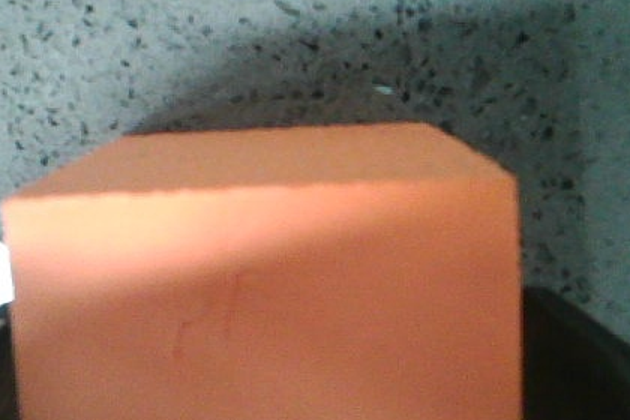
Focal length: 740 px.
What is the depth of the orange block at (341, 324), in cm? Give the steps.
True size ≈ 6.0 cm
Edges: (14, 324), (518, 324)
Apparent size = 518 - 14 = 504 px
Distance from the camera = focal length · true size / apparent size = 740 · 6.0 / 504 = 8.8 cm
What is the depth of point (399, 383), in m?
0.089
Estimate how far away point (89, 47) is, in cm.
14.4
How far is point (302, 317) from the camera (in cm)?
8.8
